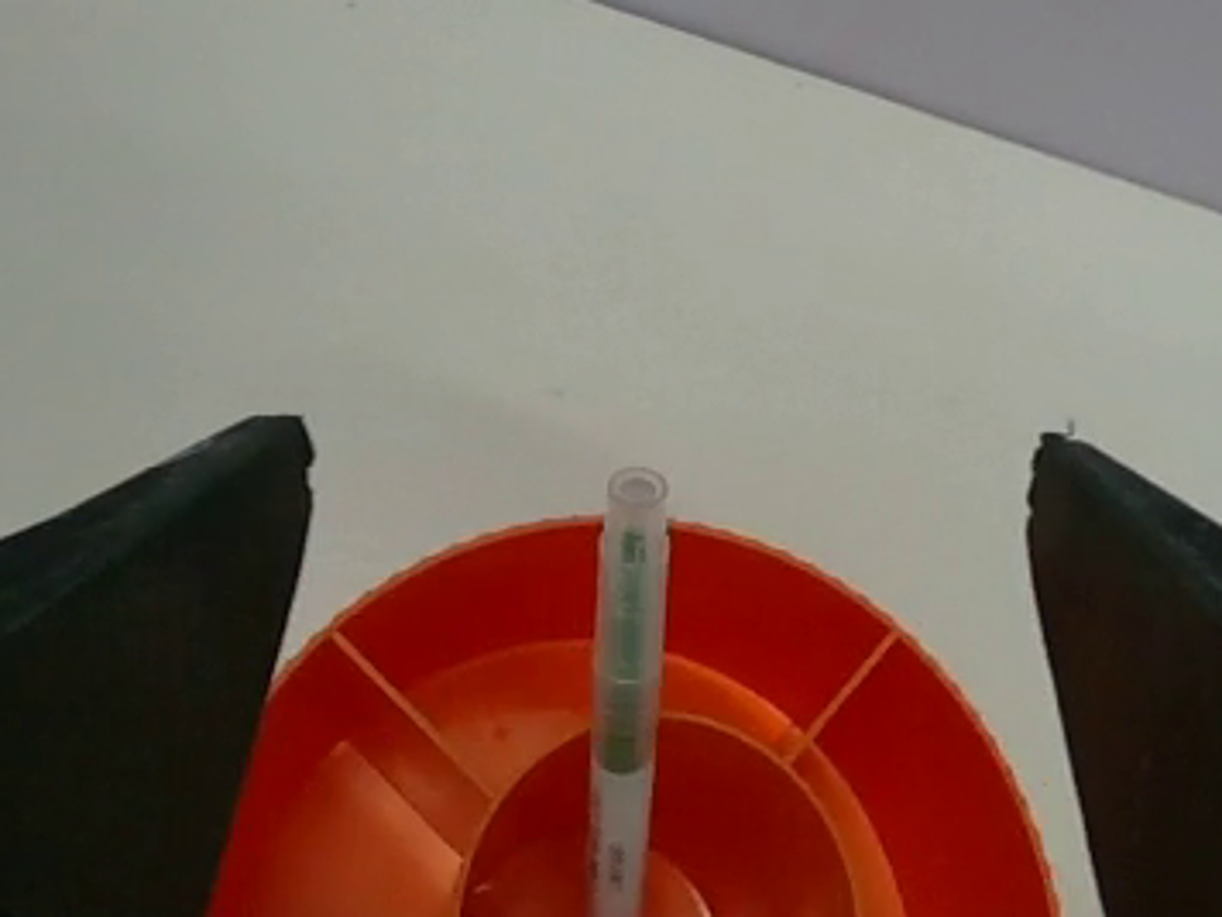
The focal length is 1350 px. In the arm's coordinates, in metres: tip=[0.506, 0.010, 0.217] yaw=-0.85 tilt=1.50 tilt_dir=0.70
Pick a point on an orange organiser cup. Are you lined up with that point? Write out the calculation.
Orange organiser cup: pixel (990, 784)
Going straight down, the gripper lands at: (488, 867)
Gap right in the picture ~ 0.082 m
Gap up in the picture ~ -0.002 m
Picture right, in the arm's axes = (cos(yaw), sin(yaw)) = (cos(-0.85), sin(-0.85)) = (0.660, -0.751)
Picture up, in the arm's axes = (-sin(yaw), cos(yaw)) = (0.751, 0.660)
Move = gap right * picture right + gap up * picture up = 0.082 * (0.660, -0.751) + (-0.002) * (0.751, 0.660) = (0.053, -0.063) m
Goal = tip + move = (0.506, 0.010) + (0.053, -0.063) = (0.559, -0.053) m
Length of the move = sqrt(0.053**2 + (-0.063)**2) = 0.082 m
Lined up (within 0.02 m)? 0.082 >= 0.02, so no
